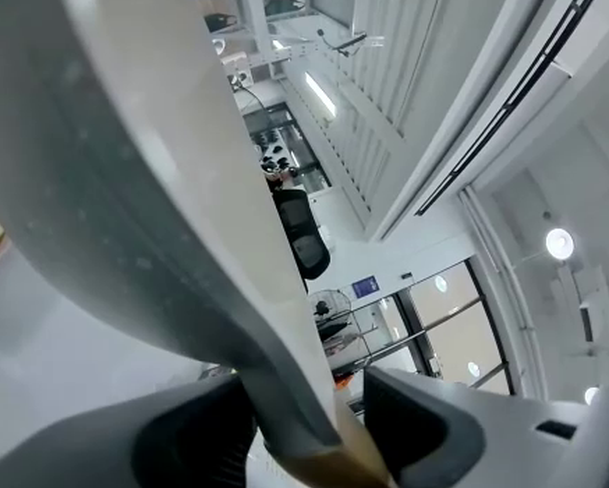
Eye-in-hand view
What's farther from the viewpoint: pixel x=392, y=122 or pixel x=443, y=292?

pixel x=443, y=292

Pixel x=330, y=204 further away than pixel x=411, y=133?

yes

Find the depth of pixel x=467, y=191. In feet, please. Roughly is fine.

12

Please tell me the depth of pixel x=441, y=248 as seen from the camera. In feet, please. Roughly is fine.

12

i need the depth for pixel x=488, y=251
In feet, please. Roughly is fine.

11

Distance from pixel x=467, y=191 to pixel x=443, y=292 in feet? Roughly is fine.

7

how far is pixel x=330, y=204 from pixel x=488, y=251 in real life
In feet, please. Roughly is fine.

11

